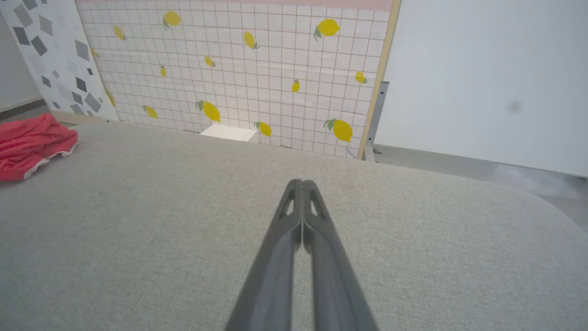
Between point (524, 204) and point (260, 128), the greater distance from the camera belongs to point (260, 128).
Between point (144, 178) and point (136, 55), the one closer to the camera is point (144, 178).
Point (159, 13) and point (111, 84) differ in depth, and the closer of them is point (159, 13).
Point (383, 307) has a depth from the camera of 21.0 cm.
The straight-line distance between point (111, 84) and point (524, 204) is 150.4 cm.
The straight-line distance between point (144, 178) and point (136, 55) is 89.2 cm.
